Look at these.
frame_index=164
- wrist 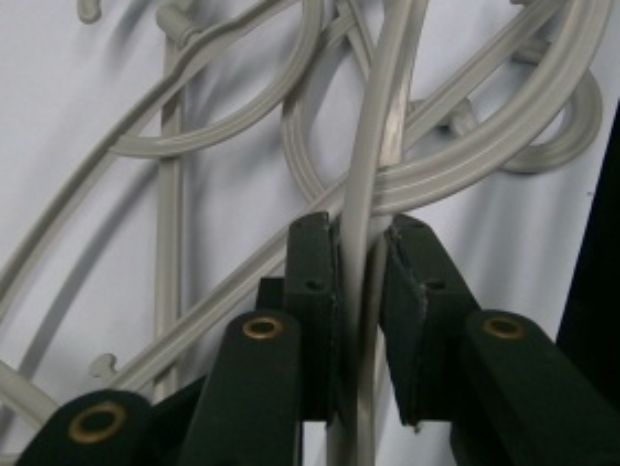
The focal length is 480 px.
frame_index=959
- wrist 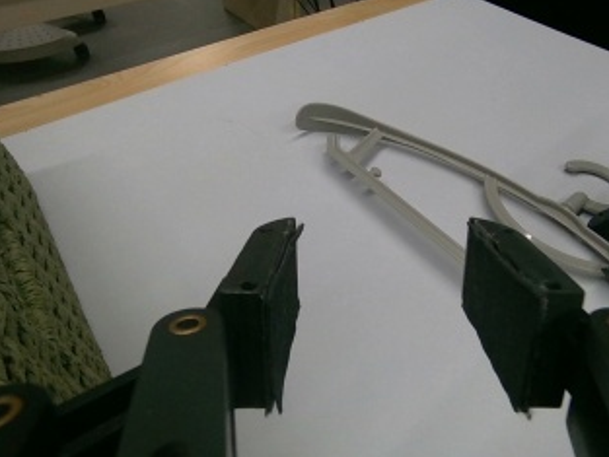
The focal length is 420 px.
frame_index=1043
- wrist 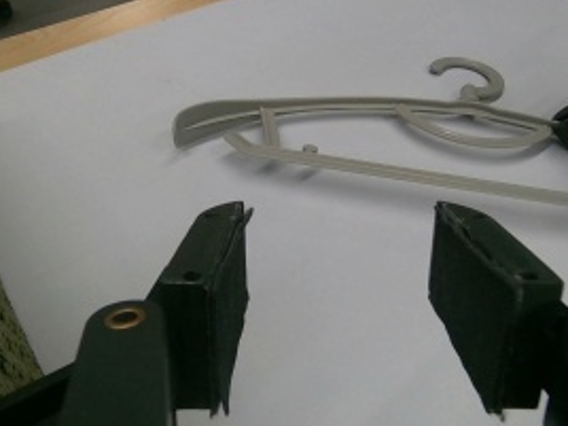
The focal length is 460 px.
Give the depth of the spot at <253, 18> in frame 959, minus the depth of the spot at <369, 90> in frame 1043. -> 1.493 m
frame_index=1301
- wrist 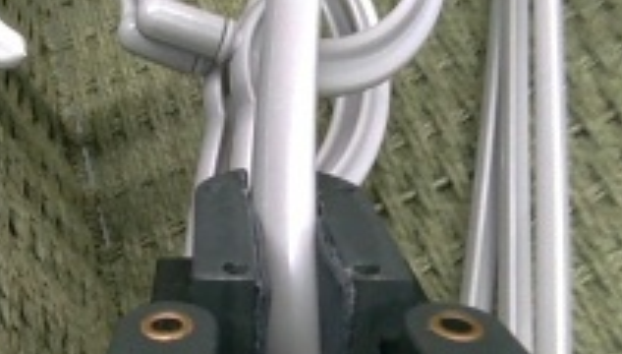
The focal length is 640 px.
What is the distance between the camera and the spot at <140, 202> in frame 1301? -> ~0.237 m
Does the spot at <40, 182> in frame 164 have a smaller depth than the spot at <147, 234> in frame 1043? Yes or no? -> Yes
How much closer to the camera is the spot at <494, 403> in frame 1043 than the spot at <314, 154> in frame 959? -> 0.288 m
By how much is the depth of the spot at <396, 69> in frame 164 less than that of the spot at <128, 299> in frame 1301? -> 0.114 m
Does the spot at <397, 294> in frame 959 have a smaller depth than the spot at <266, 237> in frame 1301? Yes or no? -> No
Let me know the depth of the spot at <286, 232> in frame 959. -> ~0.095 m
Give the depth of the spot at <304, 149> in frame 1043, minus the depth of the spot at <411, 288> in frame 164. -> 0.251 m
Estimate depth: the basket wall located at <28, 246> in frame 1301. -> ~0.151 m
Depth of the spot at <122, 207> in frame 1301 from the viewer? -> ~0.237 m
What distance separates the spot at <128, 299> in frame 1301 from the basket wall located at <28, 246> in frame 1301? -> ~0.072 m
